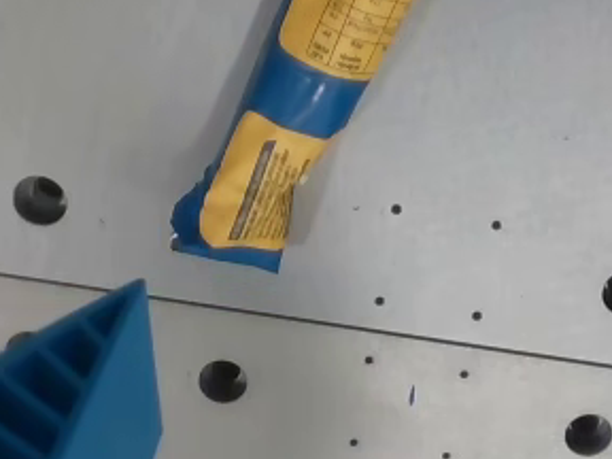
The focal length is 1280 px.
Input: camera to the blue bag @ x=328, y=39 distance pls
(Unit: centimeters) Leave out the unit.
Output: 39.6
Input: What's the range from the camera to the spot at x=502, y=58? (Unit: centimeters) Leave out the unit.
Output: 43.0
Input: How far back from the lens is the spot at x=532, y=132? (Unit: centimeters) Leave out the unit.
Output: 44.0
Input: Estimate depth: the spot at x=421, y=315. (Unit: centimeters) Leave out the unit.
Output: 47.0
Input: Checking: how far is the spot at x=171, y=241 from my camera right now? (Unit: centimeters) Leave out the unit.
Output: 43.8
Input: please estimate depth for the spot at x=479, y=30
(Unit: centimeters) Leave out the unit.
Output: 42.7
